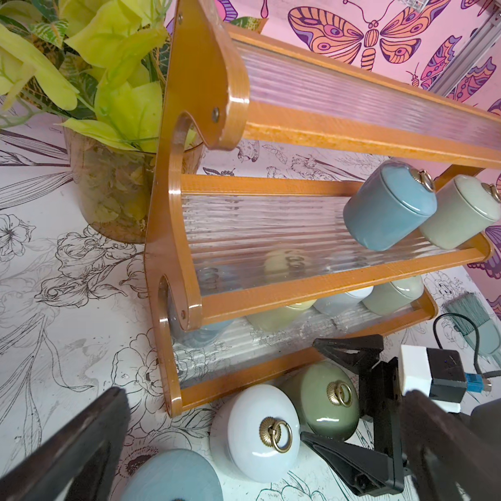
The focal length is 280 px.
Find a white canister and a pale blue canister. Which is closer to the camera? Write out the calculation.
White canister: at (255, 441), depth ≈ 25.0 cm
Pale blue canister: at (394, 201), depth ≈ 28.8 cm
Compare the depths: 25.0 < 28.8
Closer to the camera: white canister
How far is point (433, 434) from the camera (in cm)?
8.1
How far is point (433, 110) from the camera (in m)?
0.268
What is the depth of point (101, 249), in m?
0.371
